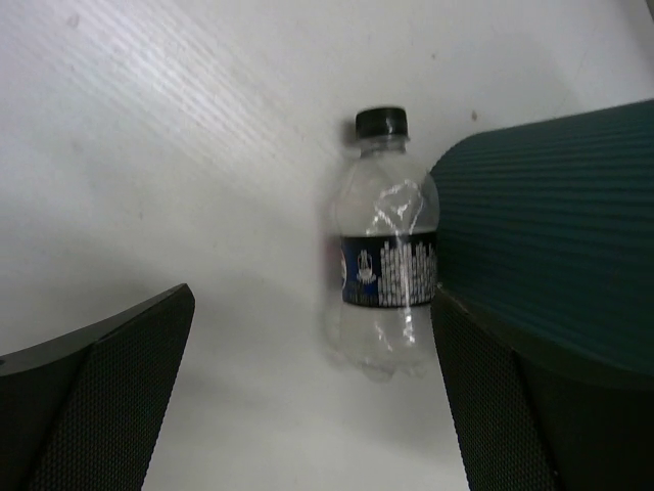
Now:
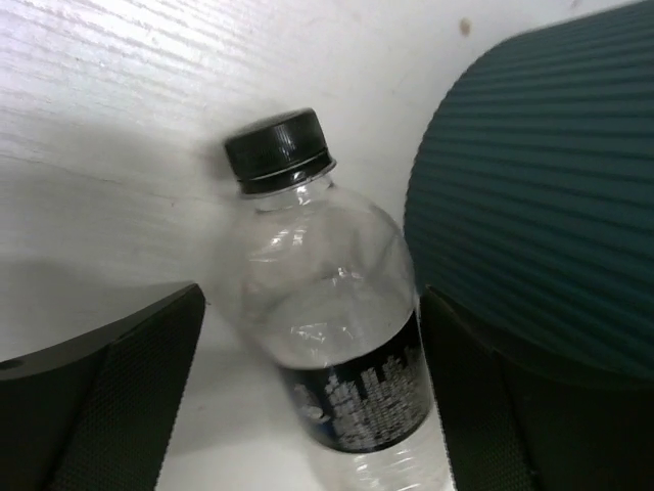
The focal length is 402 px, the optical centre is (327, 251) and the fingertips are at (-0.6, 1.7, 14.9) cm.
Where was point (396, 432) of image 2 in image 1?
[414, 299]
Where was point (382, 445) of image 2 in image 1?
[403, 304]
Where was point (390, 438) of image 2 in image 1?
[410, 301]
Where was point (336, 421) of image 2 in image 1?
[380, 280]
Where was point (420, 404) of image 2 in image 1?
[431, 288]
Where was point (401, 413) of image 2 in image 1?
[419, 287]
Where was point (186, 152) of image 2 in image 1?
[323, 120]
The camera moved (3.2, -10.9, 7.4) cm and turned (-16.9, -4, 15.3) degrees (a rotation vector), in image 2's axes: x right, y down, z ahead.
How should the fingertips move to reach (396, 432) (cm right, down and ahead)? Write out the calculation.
Same point in image 1: (414, 299)
Lens distortion: small
With the camera's turn undone = (414, 299) rotated by (16.9, 4, -15.3) degrees = (439, 151)
Disparity in y = 151 - 432 = -281 px
Pixels from centre = 151 - 251 = -100 px
Depth = (focal length * move down - pixels from centre * move ahead) / disparity = (402 * (-10.9) - (-100) * 7.4) / (-281) = (-4381.8 - (-740)) / (-281) = -3641.8 / (-281) = 13.0 cm
Right of the camera = (x - centre x) * depth / focal length = (396 - 327) * 13.0 / 402 = 2.2 cm
Down from the camera = (y - centre y) * depth / focal length = (432 - 251) * 13.0 / 402 = 5.9 cm
Offset = (right, down, depth) - fingertips = (2.2, 5.9, 13.0) - (-0.6, 1.7, 14.9) = (2.8, 4.2, -1.9) cm
Between the fingers? maybe
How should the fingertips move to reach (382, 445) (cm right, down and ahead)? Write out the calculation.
Same point in image 1: (403, 304)
Lens distortion: small
With the camera's turn undone = (403, 304) rotated by (16.9, 4, -15.3) degrees = (429, 159)
Disparity in y = 159 - 445 = -286 px
Pixels from centre = 159 - 251 = -92 px
Depth = (focal length * move down - pixels from centre * move ahead) / disparity = (402 * (-10.9) - (-92) * 7.4) / (-286) = (-4381.8 - (-680.8)) / (-286) = -3701 / (-286) = 12.9 cm
Right of the camera = (x - centre x) * depth / focal length = (382 - 327) * 12.9 / 402 = 1.8 cm
Down from the camera = (y - centre y) * depth / focal length = (445 - 251) * 12.9 / 402 = 6.2 cm
Offset = (right, down, depth) - fingertips = (1.8, 6.2, 12.9) - (-0.6, 1.7, 14.9) = (2.4, 4.5, -2.0) cm
Between the fingers? maybe
